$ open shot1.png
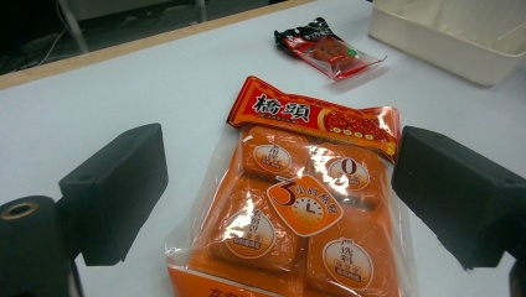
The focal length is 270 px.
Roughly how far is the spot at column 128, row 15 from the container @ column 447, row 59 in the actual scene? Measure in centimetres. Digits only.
203.1

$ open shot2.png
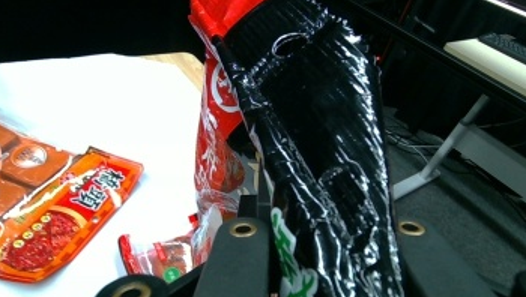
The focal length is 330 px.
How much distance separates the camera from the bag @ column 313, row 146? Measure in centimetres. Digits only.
7.5

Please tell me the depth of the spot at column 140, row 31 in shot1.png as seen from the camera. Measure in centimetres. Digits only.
183.6

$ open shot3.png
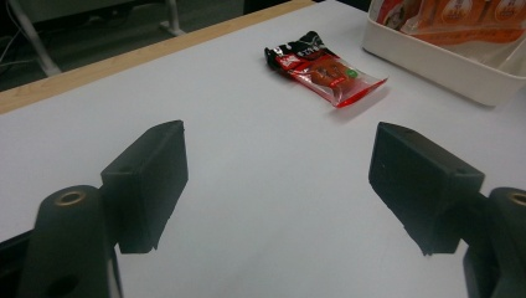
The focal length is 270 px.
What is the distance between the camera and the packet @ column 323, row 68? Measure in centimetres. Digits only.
35.7

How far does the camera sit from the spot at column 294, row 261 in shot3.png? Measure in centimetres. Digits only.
20.4

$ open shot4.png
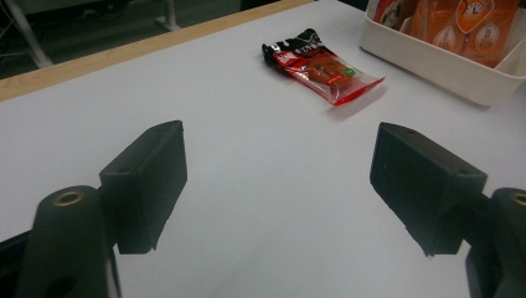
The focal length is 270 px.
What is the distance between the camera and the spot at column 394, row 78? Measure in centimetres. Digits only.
39.6

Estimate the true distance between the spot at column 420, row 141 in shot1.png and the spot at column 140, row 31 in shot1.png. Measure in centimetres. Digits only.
212.4

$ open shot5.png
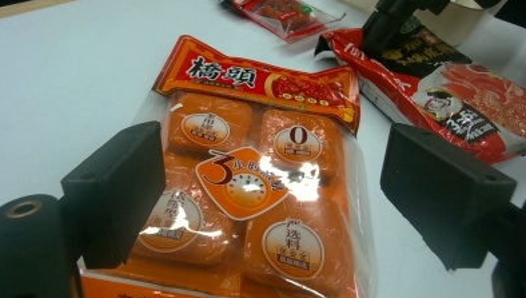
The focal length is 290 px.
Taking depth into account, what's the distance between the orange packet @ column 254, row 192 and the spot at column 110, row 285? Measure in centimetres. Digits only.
8.9

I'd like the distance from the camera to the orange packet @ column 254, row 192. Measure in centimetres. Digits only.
17.9

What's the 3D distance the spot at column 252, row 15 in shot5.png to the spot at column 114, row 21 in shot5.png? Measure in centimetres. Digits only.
16.5

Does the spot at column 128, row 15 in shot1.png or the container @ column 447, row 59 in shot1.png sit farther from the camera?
spot at column 128, row 15 in shot1.png

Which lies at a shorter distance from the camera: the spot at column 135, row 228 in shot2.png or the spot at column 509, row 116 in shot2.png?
spot at column 135, row 228 in shot2.png

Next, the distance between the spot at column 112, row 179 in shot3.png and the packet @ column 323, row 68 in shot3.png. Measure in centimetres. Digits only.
33.2

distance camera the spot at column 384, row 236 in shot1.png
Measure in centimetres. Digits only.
20.0

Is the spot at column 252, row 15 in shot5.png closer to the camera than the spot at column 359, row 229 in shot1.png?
no

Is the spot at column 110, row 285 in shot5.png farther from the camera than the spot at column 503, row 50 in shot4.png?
no

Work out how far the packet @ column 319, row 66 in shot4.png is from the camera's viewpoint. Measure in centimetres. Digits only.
35.3

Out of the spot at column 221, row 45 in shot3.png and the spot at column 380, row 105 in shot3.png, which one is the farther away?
spot at column 221, row 45 in shot3.png

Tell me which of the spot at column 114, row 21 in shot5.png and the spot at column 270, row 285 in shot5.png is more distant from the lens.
spot at column 114, row 21 in shot5.png

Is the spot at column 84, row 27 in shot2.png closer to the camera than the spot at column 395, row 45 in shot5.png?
no

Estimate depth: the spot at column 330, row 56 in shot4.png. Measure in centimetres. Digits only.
38.6

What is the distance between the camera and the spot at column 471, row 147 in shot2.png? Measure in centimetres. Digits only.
146.4

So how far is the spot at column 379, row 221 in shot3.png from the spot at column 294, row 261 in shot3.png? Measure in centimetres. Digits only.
8.5

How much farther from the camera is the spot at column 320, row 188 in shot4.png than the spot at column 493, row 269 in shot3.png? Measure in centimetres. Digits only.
18.7

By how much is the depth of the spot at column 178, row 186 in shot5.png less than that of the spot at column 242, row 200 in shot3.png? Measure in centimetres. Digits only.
6.7

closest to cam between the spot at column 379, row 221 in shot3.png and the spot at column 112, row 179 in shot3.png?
spot at column 112, row 179 in shot3.png

